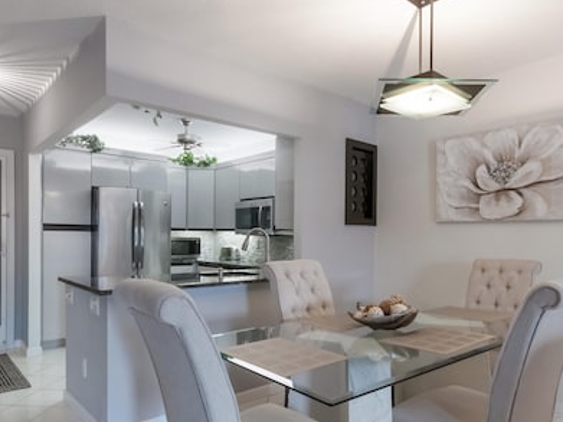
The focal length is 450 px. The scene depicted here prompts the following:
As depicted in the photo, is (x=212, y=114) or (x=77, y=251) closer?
(x=212, y=114)

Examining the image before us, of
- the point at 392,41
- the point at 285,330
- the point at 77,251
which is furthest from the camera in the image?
the point at 77,251

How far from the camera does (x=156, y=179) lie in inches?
219

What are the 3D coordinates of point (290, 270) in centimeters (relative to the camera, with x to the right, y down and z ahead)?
(6, 36, 274)

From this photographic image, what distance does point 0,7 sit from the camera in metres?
2.51

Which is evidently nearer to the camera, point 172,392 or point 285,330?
point 172,392

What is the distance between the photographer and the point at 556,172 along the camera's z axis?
280 cm

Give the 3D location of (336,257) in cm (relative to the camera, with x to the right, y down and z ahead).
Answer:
(47, 39, 372)

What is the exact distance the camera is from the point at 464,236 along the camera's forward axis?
132 inches

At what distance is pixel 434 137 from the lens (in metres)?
3.58

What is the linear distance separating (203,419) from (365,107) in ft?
10.6

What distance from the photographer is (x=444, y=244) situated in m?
3.48

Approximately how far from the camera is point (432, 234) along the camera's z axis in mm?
3574

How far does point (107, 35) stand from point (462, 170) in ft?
8.29

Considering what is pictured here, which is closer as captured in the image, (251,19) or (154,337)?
(154,337)

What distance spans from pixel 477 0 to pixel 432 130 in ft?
4.72

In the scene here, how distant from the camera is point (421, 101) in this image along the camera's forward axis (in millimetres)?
1913

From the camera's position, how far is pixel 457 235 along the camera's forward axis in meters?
3.39

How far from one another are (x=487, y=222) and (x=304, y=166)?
1.45m

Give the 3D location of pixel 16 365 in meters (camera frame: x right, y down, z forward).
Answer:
(-2.31, 1.36, 4.13)

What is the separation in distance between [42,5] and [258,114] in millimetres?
1372

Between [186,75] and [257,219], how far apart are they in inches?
87.4

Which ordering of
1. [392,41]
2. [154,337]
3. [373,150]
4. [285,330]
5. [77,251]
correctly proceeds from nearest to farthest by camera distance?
[154,337], [285,330], [392,41], [373,150], [77,251]
